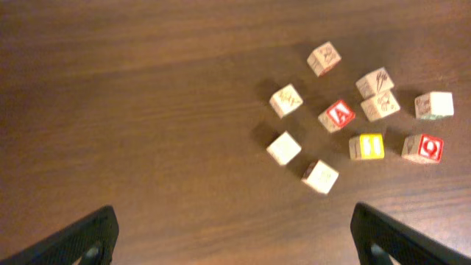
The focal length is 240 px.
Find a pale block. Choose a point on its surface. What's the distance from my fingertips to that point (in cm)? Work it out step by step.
Where the fingertips would meet: pixel (234, 217), depth ≈ 9.5 cm
Pale block: pixel (283, 149), depth ≈ 30.6 cm
Forward = object depth − fingertip depth = 30.6 − 9.5 = 21.1 cm
Right of the fingertips ≈ 6.1 cm
Down from the fingertips ≈ -1.2 cm
Total distance = √(forward² + right² + down²) = √(21.1² + 6.1² + (-1.2)²) = 22.0 cm
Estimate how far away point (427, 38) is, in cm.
37.3
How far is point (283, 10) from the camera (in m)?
0.378
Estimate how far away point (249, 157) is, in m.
0.335
